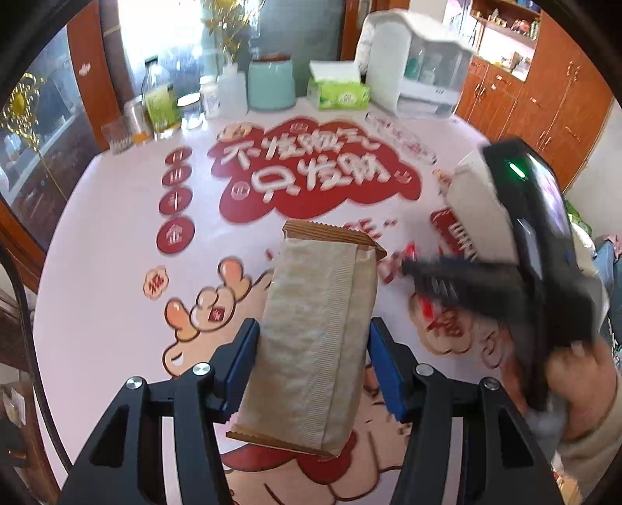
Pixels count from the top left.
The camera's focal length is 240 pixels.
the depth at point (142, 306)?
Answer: around 8.2 in
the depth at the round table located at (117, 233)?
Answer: around 10.2 in
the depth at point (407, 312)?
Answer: around 8.8 in
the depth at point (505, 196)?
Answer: around 3.5 in
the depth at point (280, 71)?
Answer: around 14.9 in
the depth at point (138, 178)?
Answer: around 12.8 in
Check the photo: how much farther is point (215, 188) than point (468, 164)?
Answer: around 2.5 in
